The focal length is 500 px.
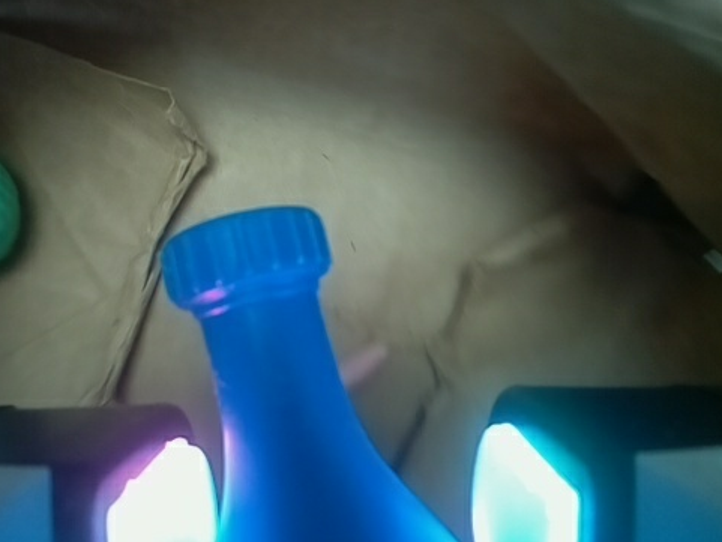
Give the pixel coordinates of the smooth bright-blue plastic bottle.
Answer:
[299, 449]

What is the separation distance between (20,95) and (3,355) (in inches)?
3.15

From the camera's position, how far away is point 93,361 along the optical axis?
0.472 feet

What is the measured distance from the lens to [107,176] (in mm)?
145

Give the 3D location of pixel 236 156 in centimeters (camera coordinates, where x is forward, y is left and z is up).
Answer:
(15.1, 3.9, 3.6)

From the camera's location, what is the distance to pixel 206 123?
0.150 m

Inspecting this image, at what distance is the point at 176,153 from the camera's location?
0.148 meters

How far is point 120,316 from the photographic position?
0.146 m

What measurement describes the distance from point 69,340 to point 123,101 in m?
0.076

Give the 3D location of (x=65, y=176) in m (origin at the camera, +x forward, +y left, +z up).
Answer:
(0.143, 0.091, 0.029)

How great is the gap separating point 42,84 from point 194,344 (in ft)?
0.308

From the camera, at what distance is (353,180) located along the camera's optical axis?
0.522ft

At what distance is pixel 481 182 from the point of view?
0.169 meters

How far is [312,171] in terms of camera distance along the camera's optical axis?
0.156 metres
